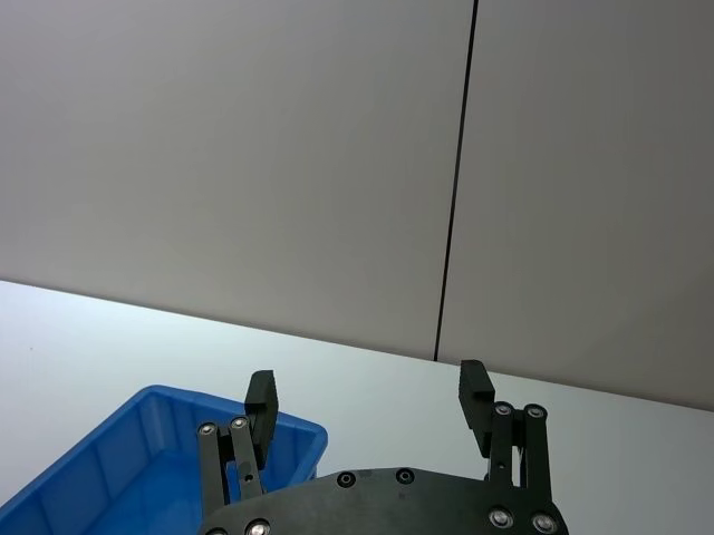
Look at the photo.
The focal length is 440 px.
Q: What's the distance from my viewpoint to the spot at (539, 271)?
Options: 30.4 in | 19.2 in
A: 19.2 in
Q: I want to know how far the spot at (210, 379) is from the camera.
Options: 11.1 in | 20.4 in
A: 20.4 in
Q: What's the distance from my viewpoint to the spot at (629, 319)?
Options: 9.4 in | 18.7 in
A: 18.7 in
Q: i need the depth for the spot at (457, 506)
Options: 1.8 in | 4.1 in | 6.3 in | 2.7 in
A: 4.1 in
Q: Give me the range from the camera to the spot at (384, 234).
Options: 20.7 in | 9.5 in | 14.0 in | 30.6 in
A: 20.7 in
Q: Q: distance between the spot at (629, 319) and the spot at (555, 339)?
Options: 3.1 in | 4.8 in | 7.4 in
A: 3.1 in
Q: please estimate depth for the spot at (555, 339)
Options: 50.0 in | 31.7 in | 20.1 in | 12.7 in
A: 20.1 in
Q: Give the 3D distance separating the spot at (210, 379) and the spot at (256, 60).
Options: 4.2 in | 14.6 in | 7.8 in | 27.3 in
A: 14.6 in
